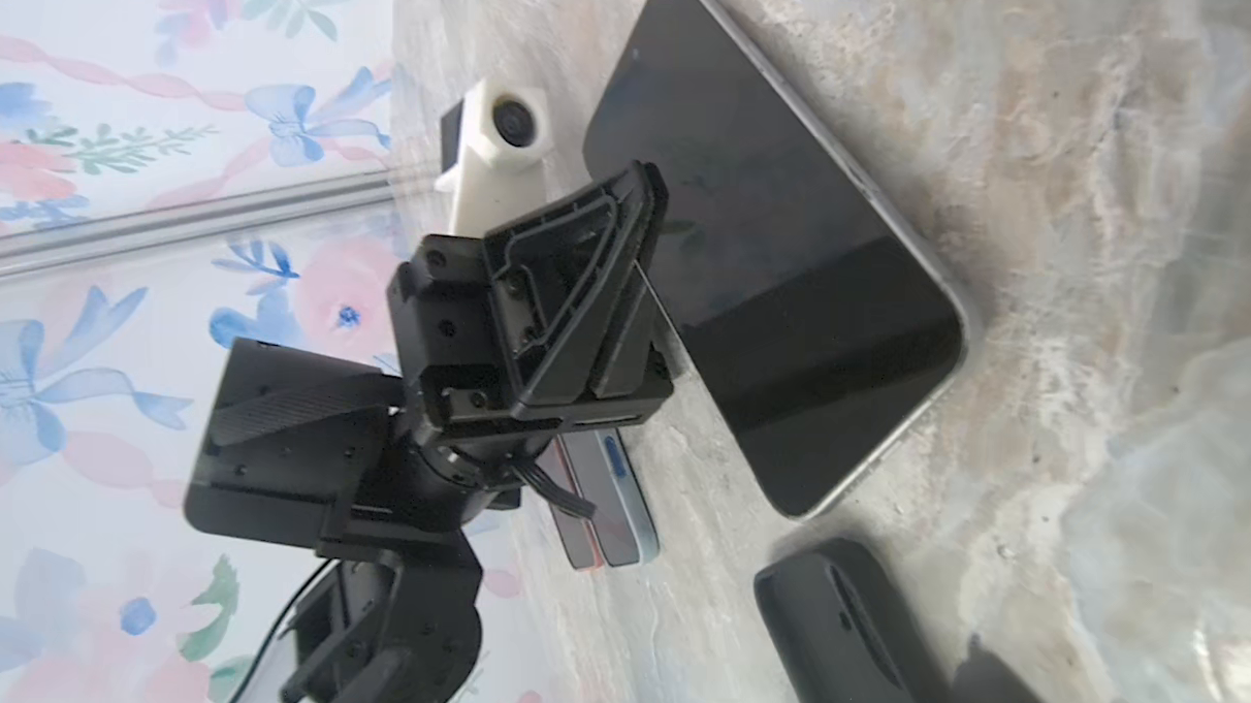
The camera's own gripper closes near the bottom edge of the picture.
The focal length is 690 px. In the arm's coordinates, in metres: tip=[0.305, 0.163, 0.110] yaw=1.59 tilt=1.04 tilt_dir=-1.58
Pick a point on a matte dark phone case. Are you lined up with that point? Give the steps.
Matte dark phone case: pixel (832, 609)
Spot straight below the gripper: (1093, 451)
Gap right in the picture ≈ -0.062 m
Gap up in the picture ≈ -0.101 m
Picture right, in the arm's axes = (cos(yaw), sin(yaw)) = (cos(1.59), sin(1.59)) = (-0.019, 1.000)
Picture up, in the arm's axes = (-sin(yaw), cos(yaw)) = (-1.000, -0.019)
Move = gap right · picture right + gap up · picture up = -0.062 · (-0.019, 1.000) + (-0.101) · (-1.000, -0.019) = (0.102, -0.060) m
Goal = tip + move = (0.305, 0.163) + (0.102, -0.060) = (0.407, 0.103) m
Distance to move = √(0.102² + (-0.060)²) = 0.118 m
Lined up (within 0.02 m)? 0.118 ≥ 0.02, so no
